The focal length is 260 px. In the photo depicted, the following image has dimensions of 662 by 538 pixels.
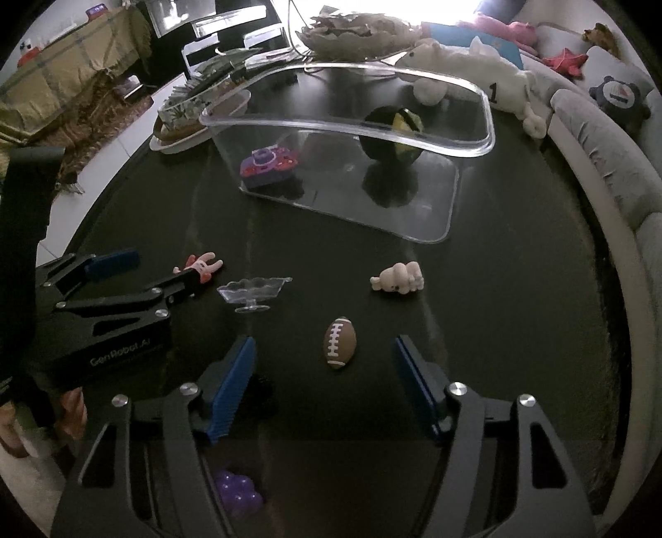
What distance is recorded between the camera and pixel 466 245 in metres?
0.188

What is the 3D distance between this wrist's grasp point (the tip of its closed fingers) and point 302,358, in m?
0.043

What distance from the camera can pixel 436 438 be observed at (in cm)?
6.0

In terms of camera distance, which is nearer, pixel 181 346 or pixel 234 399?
pixel 234 399

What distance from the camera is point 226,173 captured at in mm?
281

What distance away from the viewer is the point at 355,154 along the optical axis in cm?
16.2

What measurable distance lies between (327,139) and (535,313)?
0.206m

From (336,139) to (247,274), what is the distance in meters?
0.125

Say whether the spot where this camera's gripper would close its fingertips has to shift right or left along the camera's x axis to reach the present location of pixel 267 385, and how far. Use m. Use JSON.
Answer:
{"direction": "left", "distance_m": 0.039}

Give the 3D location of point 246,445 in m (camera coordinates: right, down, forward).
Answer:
(-0.052, 0.118, 0.135)

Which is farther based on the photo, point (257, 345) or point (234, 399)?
point (257, 345)

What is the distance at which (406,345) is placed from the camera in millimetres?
105

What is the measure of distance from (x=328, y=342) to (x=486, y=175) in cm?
24.7

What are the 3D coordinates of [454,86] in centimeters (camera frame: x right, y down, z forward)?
(12.5, -17.6, 17.2)

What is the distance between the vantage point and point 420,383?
8.2 cm

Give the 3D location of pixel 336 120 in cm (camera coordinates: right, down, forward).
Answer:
(0.7, -9.0, 13.3)

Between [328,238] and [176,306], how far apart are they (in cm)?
14.6

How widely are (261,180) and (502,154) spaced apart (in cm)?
30.0

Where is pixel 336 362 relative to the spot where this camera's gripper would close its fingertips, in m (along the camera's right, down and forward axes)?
(0.006, 0.019, 0.016)

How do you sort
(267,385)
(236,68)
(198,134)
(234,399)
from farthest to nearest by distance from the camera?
(236,68)
(198,134)
(267,385)
(234,399)

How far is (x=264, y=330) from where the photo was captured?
0.176 meters

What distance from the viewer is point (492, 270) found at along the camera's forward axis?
6.83 inches

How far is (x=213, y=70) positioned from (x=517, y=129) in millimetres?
575

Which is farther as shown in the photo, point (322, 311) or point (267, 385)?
point (322, 311)

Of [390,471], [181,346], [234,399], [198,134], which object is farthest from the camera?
[198,134]

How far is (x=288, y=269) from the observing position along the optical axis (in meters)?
0.199

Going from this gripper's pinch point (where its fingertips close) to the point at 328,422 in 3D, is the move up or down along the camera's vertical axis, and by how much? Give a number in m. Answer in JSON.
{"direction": "down", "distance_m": 0.059}
